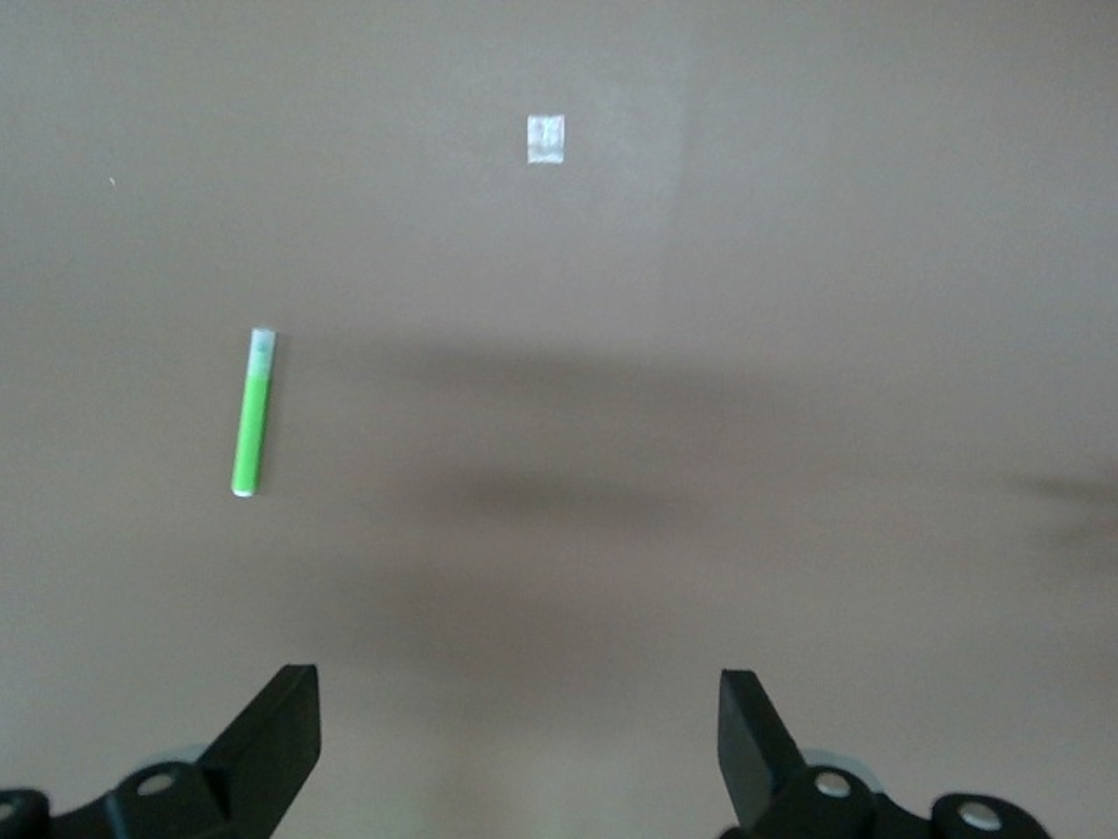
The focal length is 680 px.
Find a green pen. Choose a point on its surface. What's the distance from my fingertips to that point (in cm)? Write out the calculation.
Where the fingertips would meet: pixel (521, 683), depth ≈ 16.4 cm
Green pen: pixel (262, 348), depth ≈ 48.9 cm
Ahead = object depth − fingertip depth = 48.9 − 16.4 = 32.5 cm
Right of the fingertips ≈ -20.8 cm
Down from the fingertips ≈ -11.9 cm
Distance = √(ahead² + right² + down²) = √(32.5² + (-20.8)² + (-11.9)²) = 40.4 cm
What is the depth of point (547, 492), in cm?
51.9
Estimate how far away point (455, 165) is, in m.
0.459
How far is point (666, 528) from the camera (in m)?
0.526
